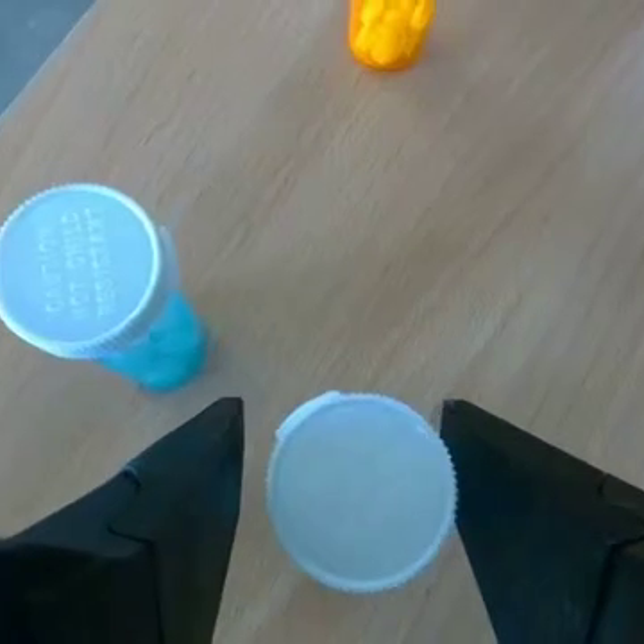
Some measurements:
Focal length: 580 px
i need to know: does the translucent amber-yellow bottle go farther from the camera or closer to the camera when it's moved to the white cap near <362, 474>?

closer

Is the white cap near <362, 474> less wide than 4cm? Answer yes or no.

yes

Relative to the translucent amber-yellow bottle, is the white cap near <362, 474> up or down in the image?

down

